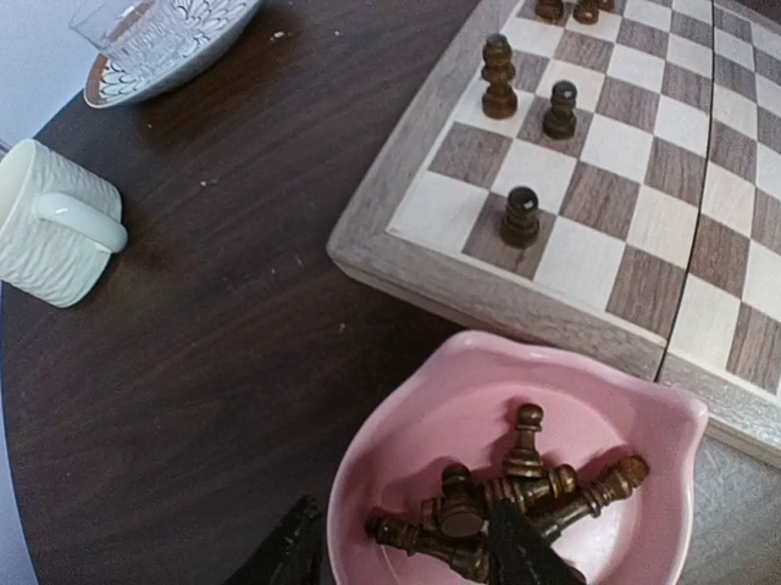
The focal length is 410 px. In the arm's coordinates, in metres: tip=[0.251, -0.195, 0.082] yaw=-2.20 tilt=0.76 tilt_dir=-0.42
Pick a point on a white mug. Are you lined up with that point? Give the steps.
White mug: at (61, 213)
Where the gripper would land if lowered straight down: (433, 490)
Gap right in the image ≈ -0.191 m
Gap up in the image ≈ 0.120 m
Image right, in the arm's axes = (cos(yaw), sin(yaw)) = (cos(-2.20), sin(-2.20)) = (-0.589, -0.808)
Image up, in the arm's axes = (-sin(yaw), cos(yaw)) = (0.808, -0.589)
Move = gap right · image right + gap up · image up = -0.191 · (-0.589, -0.808) + 0.120 · (0.808, -0.589) = (0.209, 0.084) m
New position = tip + move = (0.251, -0.195) + (0.209, 0.084) = (0.460, -0.111) m
Length of the move = √(0.209² + 0.084²) = 0.225 m
Lined up (within 0.02 m)? 0.225 ≥ 0.02, so no
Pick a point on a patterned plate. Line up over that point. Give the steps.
Patterned plate: at (217, 21)
Where the gripper would land if lowered straight down: (433, 490)
Gap right in the image ≈ -0.182 m
Gap up in the image ≈ 0.350 m
Image right, in the arm's axes = (cos(yaw), sin(yaw)) = (cos(-2.20), sin(-2.20)) = (-0.589, -0.808)
Image up, in the arm's axes = (-sin(yaw), cos(yaw)) = (0.808, -0.589)
Move = gap right · image right + gap up · image up = -0.182 · (-0.589, -0.808) + 0.350 · (0.808, -0.589) = (0.390, -0.059) m
New position = tip + move = (0.251, -0.195) + (0.390, -0.059) = (0.641, -0.254) m
Length of the move = √(0.390² + (-0.059)²) = 0.394 m
Lined up before moving (within 0.02 m)? 0.394 ≥ 0.02, so no
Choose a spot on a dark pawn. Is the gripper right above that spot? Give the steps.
Dark pawn: at (559, 121)
Where the gripper would land if lowered straight down: (433, 490)
Gap right in the image ≈ 0.061 m
Gap up in the image ≈ 0.145 m
Image right, in the arm's axes = (cos(yaw), sin(yaw)) = (cos(-2.20), sin(-2.20)) = (-0.589, -0.808)
Image up, in the arm's axes = (-sin(yaw), cos(yaw)) = (0.808, -0.589)
Move = gap right · image right + gap up · image up = 0.061 · (-0.589, -0.808) + 0.145 · (0.808, -0.589) = (0.081, -0.135) m
New position = tip + move = (0.251, -0.195) + (0.081, -0.135) = (0.332, -0.330) m
Length of the move = √(0.081² + (-0.135)²) = 0.157 m
Lined up (within 0.02 m)? 0.157 ≥ 0.02, so no
